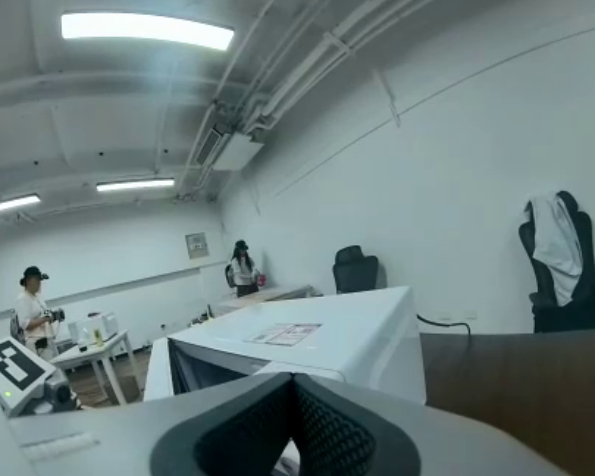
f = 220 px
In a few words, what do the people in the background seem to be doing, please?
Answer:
Standing at tables, handling objects
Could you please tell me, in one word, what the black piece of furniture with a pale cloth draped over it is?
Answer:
Chair
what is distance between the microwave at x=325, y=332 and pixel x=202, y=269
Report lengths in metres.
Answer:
The Euclidean distance from the microwave at x=325, y=332 to pixel x=202, y=269 measures 4.99 m.
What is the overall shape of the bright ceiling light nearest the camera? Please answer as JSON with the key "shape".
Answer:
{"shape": "long rectangle"}
